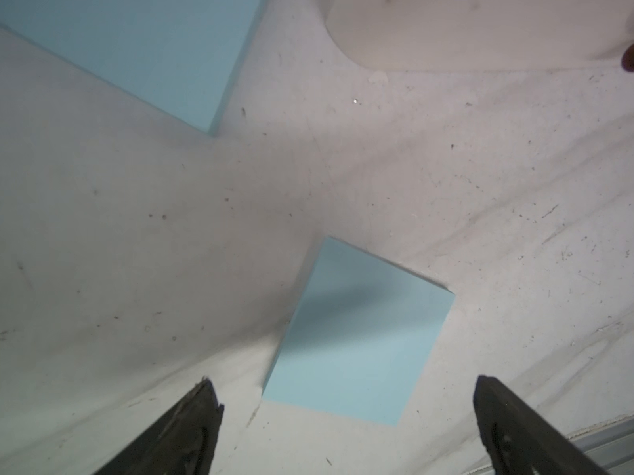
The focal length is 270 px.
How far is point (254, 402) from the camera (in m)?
0.13
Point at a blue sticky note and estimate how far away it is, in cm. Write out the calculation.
Location: (368, 319)
Opposite edges: (330, 412), (391, 264)
Apparent size = √((391 − 330)² + (412 − 264)²) = 160 px
True size ≈ 7.9 cm
Distance = focal length × true size / apparent size = 270 × 7.9 / 160 = 13.3 cm
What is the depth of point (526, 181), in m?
0.14
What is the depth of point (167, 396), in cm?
11.4
